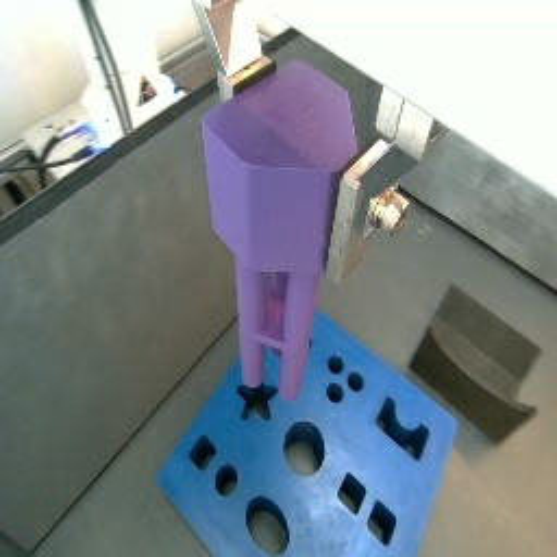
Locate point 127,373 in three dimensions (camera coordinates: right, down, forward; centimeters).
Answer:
(-16.9, 8.1, 39.7)

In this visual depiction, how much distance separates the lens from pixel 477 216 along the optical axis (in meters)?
0.542

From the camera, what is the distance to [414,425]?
0.362 m

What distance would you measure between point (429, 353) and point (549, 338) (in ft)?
0.664

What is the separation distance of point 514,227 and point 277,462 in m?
0.453

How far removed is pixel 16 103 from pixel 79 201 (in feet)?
1.427

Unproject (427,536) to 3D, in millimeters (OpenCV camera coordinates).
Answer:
(164, 203, 356)

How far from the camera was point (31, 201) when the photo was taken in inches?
12.82

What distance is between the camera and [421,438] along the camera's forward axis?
37.4 cm

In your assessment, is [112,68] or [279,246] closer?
[279,246]

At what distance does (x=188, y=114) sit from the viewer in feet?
1.437

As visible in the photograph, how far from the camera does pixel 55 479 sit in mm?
357

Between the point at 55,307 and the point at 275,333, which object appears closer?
the point at 275,333

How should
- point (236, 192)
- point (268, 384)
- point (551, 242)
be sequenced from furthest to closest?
point (551, 242) → point (268, 384) → point (236, 192)

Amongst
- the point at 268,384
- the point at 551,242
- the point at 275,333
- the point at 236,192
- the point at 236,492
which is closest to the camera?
the point at 236,192

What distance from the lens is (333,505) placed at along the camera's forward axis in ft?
1.069

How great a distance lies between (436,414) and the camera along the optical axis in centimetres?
36.7

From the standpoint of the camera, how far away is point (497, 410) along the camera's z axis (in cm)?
37.4

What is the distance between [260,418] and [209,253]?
7.05 inches

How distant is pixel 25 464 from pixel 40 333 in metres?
0.099

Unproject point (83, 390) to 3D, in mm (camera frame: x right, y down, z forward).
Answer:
(-205, 90, 369)

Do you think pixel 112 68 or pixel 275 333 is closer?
pixel 275 333

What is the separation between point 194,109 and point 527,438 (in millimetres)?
513
